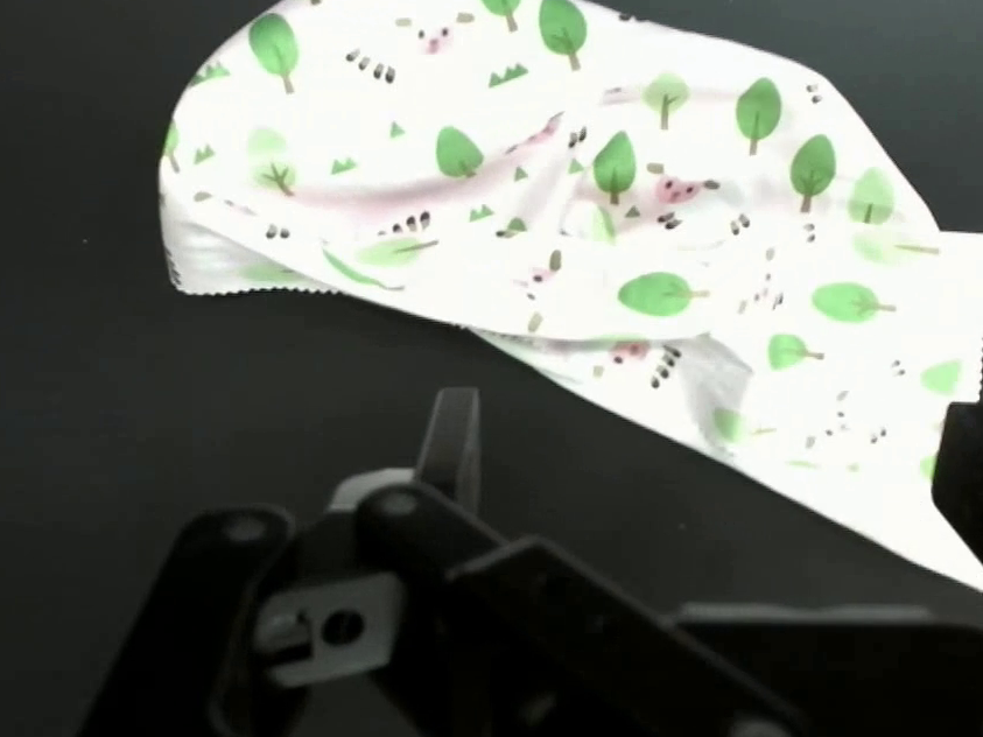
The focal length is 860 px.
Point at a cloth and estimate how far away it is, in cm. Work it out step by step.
Position in the image: (500, 156)
Opposite edges: (199, 68), (982, 362)
Size in the image = sqrt((982 - 199)^2 + (362 - 68)^2) = 836 px
Physical size ≈ 24.0 cm
Distance from the camera = focal length * physical size / size in the image = 860 * 24.0 / 836 = 24.7 cm
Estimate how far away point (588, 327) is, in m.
0.265
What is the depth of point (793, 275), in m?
0.261
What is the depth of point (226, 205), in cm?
23.6
